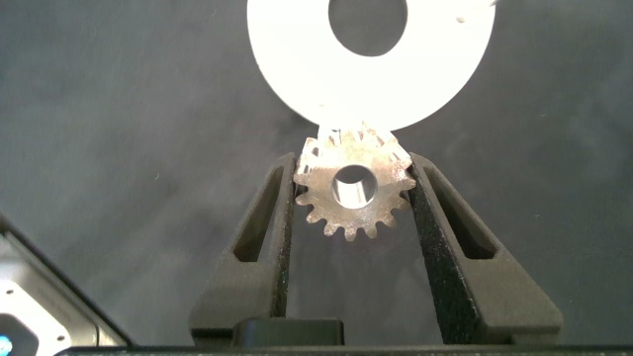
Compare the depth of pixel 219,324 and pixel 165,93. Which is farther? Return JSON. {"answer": "pixel 165,93"}
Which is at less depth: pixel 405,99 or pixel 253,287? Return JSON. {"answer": "pixel 253,287"}
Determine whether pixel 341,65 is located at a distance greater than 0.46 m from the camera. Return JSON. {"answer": false}
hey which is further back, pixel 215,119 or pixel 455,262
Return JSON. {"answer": "pixel 215,119"}
